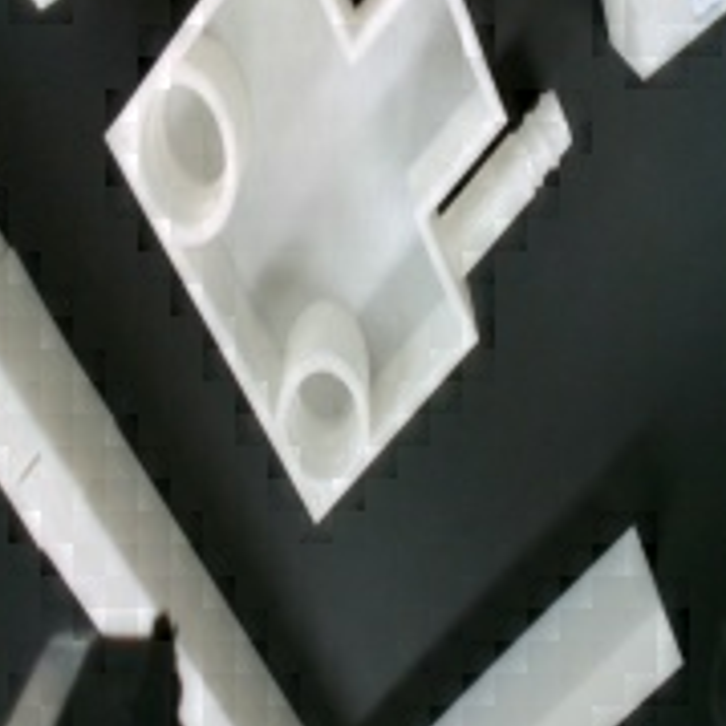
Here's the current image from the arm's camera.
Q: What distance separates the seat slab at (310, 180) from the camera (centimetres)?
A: Depth: 22.9cm.
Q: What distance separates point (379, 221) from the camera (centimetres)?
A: Depth: 23.2cm.
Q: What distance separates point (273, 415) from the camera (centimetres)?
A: Depth: 22.4cm.
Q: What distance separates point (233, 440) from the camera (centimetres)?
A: Depth: 25.9cm.
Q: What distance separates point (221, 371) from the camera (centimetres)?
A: Depth: 25.2cm.
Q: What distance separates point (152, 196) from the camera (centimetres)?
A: Depth: 20.4cm.
